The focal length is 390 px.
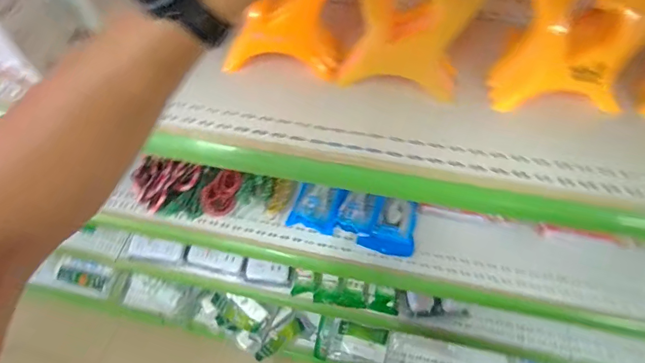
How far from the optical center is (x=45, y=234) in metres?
0.257

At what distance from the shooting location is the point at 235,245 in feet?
2.537

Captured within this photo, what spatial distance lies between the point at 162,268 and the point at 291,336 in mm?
491

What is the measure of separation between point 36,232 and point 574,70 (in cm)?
56.8

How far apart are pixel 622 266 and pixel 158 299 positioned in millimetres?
1341

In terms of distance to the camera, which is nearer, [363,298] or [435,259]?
[435,259]

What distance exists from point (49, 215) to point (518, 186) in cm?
45.7

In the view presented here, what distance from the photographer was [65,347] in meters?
1.621

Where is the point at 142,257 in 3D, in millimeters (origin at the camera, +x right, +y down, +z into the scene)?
(-489, 208, 1062)

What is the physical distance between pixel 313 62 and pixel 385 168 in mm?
192

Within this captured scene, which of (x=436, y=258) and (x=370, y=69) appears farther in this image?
(x=436, y=258)

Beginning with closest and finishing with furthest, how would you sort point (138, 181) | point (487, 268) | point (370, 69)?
1. point (370, 69)
2. point (487, 268)
3. point (138, 181)

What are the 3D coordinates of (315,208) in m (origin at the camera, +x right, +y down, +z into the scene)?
(-0.014, 0.054, 0.775)

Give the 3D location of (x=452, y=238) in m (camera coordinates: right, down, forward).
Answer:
(0.256, 0.112, 0.768)

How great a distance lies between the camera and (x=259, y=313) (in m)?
1.284

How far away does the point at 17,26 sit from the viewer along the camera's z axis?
0.491 meters

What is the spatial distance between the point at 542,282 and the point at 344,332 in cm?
75.9

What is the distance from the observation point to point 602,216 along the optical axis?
1.630ft

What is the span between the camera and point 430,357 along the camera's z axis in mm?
1252

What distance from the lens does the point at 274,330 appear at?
1296mm

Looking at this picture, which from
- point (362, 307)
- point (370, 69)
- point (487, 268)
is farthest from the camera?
point (362, 307)

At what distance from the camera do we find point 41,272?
56.19 inches

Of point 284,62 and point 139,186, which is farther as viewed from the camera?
point 139,186
